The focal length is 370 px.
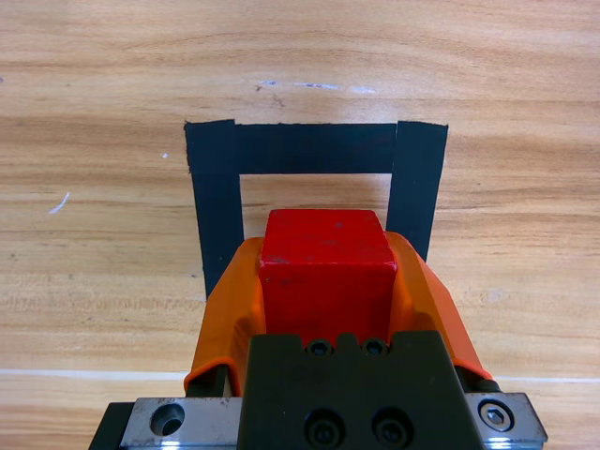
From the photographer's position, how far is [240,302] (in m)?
0.102

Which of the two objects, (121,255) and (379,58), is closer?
(379,58)

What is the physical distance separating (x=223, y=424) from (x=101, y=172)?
12.2cm

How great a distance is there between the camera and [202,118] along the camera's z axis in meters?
0.142

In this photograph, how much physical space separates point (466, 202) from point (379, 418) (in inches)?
4.65

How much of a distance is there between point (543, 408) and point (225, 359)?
0.205 meters

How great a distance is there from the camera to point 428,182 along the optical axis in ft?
0.496

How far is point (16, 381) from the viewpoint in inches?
7.89

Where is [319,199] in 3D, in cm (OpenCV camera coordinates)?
(0.8, -1.2, 15.5)

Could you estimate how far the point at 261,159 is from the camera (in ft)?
0.488

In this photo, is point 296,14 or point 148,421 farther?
point 296,14

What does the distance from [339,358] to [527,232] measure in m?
0.131

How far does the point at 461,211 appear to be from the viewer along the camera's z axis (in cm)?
15.6

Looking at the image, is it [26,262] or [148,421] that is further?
[26,262]

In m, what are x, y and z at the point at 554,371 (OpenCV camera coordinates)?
(0.134, 0.076, 0.192)

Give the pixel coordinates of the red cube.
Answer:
[327,267]

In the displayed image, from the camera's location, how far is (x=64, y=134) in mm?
146

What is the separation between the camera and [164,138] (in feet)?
0.479
